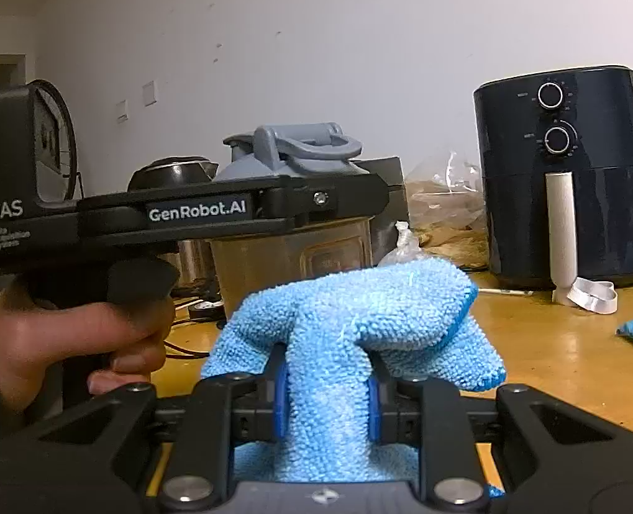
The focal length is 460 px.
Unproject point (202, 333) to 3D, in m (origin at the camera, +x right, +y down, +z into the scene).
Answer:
(-0.151, 0.102, 0.596)

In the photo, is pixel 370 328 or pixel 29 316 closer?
pixel 370 328

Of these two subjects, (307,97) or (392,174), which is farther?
(307,97)

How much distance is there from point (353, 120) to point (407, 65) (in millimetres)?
207

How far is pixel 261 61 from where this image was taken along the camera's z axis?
4.261 feet

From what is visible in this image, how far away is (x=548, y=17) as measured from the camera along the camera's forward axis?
2.667 ft

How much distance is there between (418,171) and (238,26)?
2.705ft

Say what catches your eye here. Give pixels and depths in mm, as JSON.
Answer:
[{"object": "black air fryer", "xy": [568, 179], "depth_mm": 461}, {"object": "light blue microfibre cloth", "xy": [356, 316], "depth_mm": 113}, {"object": "steel cooker", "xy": [300, 254], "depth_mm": 209}, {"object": "wooden table", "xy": [605, 384], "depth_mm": 290}]

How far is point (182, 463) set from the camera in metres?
0.06

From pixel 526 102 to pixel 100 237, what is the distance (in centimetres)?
53.1

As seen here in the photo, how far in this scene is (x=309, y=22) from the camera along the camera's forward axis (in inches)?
46.34

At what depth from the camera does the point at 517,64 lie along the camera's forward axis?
88.6 centimetres

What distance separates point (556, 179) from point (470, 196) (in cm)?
38.2

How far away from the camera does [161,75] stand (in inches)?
62.51

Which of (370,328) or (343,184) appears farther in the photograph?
(343,184)

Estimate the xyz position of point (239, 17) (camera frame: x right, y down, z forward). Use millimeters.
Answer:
(-248, -764, 1319)

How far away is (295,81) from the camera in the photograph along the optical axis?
124.3 cm

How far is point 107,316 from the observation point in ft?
0.62
